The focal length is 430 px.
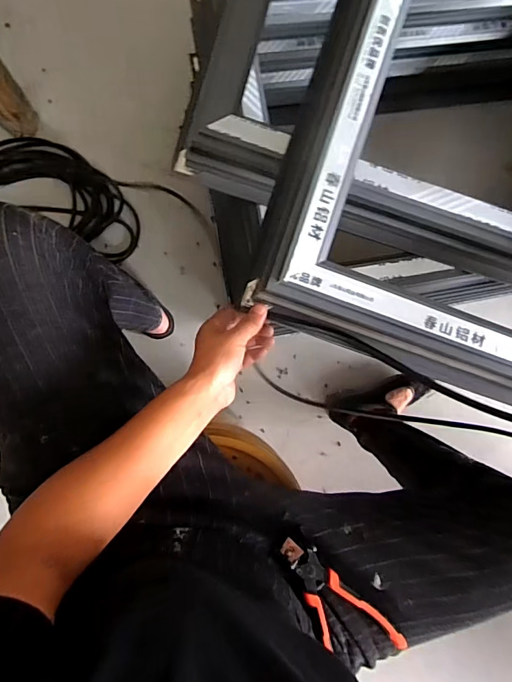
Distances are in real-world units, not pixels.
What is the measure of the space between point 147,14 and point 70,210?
17.70 inches

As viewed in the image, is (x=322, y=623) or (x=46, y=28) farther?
(x=46, y=28)

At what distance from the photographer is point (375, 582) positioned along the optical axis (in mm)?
484

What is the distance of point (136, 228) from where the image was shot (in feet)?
3.089

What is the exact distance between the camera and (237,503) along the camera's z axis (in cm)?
48.9

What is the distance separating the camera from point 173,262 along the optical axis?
3.123 ft

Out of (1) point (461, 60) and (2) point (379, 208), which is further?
(1) point (461, 60)

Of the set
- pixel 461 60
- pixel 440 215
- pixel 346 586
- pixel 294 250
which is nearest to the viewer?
pixel 294 250

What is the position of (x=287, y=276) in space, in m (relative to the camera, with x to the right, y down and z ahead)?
(0.031, -0.064, 0.430)

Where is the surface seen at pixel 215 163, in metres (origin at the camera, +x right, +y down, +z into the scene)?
(-0.052, -0.224, 0.546)

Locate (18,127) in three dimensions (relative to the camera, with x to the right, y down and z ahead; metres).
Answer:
(-0.493, -0.443, 0.900)

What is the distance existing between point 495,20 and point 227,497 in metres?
0.934

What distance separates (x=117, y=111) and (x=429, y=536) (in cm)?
97.2

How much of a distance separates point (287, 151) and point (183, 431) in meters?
0.336

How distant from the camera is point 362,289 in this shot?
44.1 cm

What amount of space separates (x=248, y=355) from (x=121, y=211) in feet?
1.897

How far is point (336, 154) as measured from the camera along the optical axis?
43.7 cm

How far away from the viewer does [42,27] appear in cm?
93.5

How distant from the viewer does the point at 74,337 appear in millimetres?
452

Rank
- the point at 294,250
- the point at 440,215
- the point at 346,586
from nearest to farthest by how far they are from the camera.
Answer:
the point at 294,250, the point at 346,586, the point at 440,215

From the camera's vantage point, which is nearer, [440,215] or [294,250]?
[294,250]

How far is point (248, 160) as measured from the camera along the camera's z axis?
1.706 ft

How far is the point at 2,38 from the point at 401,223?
94.8cm
